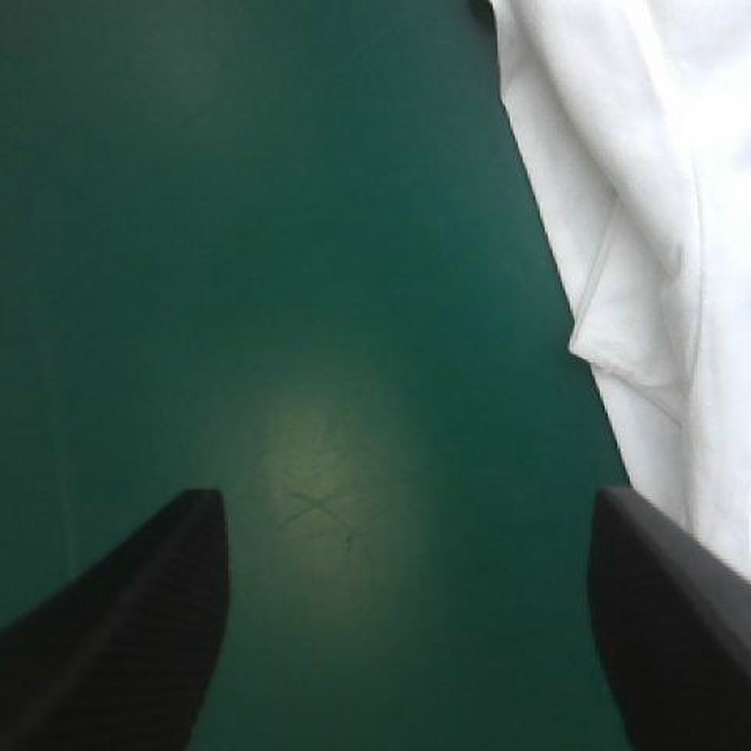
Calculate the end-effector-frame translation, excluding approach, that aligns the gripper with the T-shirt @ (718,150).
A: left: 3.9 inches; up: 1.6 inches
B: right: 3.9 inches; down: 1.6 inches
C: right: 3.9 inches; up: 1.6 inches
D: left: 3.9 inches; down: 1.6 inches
C

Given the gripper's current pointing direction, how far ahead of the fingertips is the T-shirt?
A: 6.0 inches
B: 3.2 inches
A

